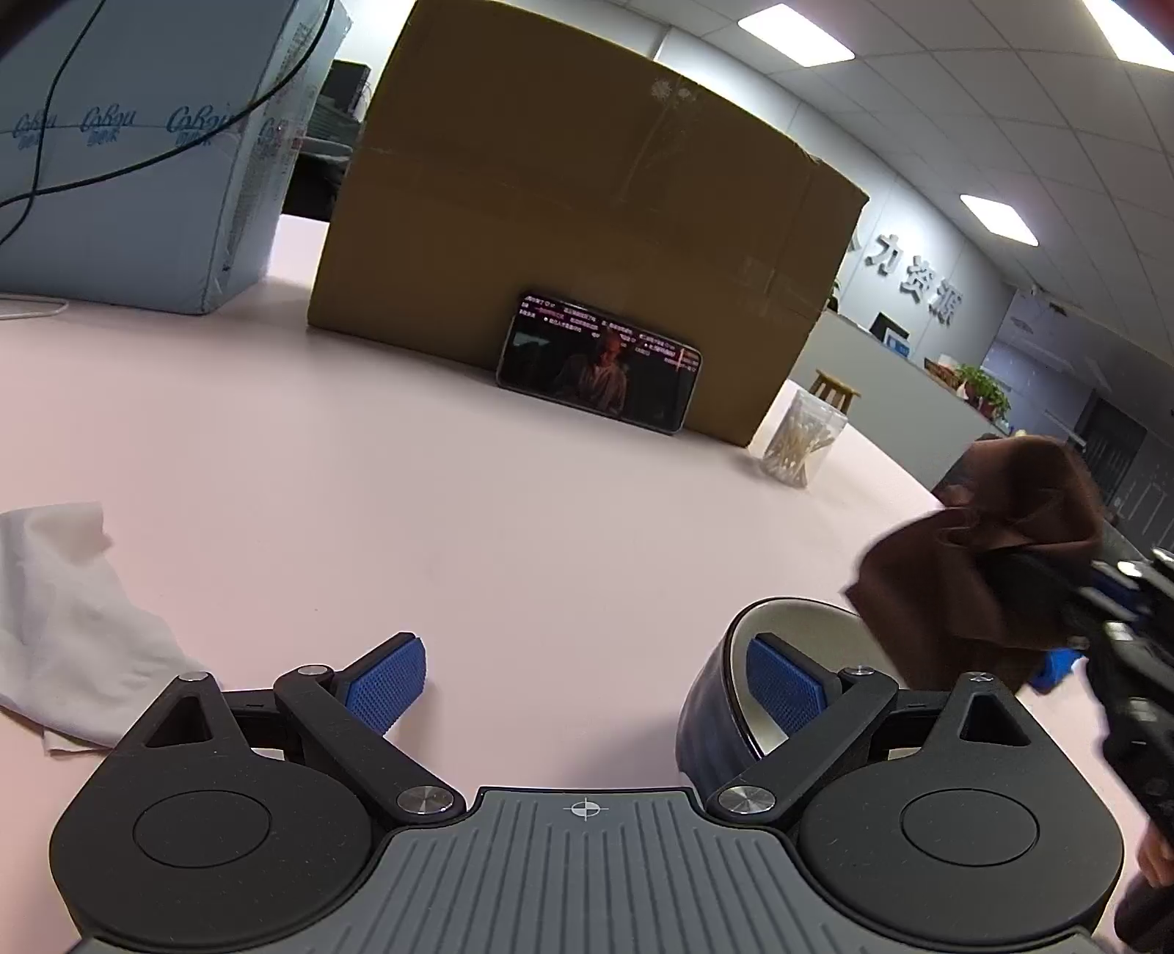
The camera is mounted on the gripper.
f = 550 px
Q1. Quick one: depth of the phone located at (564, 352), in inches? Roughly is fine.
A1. 15 in from the camera.

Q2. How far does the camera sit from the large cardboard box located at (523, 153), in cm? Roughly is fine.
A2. It's about 32 cm away.

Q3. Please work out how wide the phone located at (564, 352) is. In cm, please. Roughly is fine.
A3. Close to 7 cm.

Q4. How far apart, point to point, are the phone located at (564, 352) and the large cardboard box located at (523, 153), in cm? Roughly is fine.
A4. About 15 cm apart.

